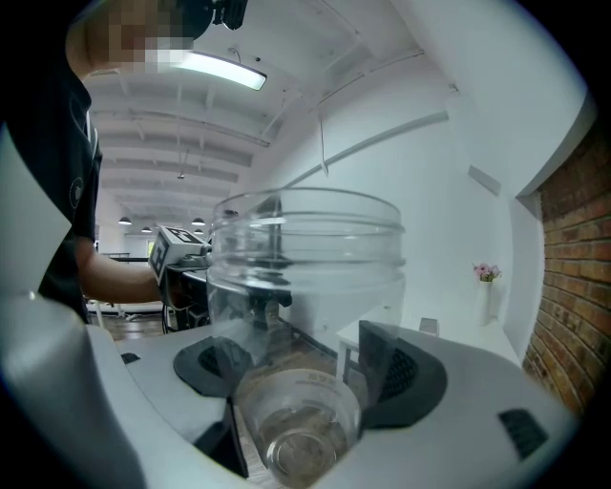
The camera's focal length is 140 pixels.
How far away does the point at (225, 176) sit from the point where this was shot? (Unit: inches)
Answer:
The point at (225, 176) sits about 165.4 inches away.
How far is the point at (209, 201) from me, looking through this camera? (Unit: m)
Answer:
It's about 5.130 meters away.
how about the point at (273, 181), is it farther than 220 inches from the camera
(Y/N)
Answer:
N
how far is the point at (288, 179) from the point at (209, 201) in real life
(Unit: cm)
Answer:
My estimate is 489.2 centimeters.
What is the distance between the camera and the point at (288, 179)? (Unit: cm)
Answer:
About 201.8 centimeters from the camera.
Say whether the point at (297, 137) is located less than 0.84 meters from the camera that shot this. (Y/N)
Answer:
N
